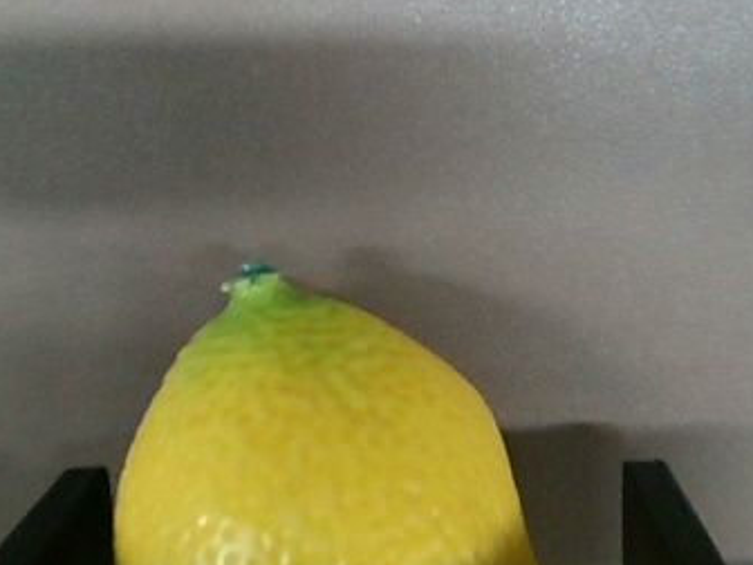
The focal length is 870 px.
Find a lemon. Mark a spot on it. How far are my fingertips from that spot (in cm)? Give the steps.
Where the fingertips would meet: at (369, 476), depth ~ 16.4 cm
Lemon: at (319, 521), depth ~ 10.6 cm
Ahead = object depth - fingertip depth = 10.6 - 16.4 = -5.8 cm
Right of the fingertips ~ -0.2 cm
Down from the fingertips ~ -1.6 cm
Total distance = sqrt(ahead**2 + right**2 + down**2) = sqrt((-5.8)**2 + (-0.2)**2 + (-1.6)**2) = 6.0 cm
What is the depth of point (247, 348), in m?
0.125
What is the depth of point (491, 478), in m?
0.121
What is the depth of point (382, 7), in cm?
14.5
